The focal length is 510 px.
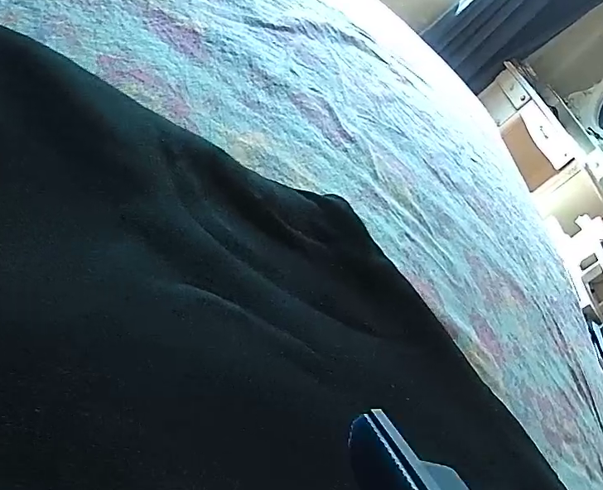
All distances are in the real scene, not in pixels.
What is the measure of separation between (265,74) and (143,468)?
0.356 meters

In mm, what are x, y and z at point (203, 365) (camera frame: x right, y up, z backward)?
(-35, -44, -178)

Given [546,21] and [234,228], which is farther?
[546,21]

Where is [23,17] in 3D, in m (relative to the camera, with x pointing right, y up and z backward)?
(-0.154, 0.139, -0.245)

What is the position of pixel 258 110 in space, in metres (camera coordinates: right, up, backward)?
(-0.029, 0.101, -0.375)

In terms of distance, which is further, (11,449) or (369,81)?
(369,81)

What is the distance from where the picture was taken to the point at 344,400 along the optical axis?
0.747 feet

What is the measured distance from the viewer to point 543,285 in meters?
0.790

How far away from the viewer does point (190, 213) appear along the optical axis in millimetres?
220

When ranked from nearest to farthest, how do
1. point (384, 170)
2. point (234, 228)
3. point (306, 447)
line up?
point (306, 447)
point (234, 228)
point (384, 170)

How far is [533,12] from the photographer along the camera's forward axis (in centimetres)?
285.8

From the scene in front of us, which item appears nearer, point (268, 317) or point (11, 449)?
point (11, 449)

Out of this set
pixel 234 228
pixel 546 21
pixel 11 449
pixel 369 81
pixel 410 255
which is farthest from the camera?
pixel 546 21

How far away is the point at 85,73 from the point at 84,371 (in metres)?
0.135

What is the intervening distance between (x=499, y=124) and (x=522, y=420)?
2.842 meters

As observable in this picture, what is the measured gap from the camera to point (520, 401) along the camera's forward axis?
438 mm

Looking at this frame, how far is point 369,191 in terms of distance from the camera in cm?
42.7

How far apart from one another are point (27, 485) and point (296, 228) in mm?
190

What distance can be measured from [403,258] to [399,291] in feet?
0.284

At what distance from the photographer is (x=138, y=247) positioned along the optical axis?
18.6 centimetres

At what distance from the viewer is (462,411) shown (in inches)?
12.00

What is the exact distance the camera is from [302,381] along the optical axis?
0.212 meters

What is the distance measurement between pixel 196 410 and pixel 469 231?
0.504m
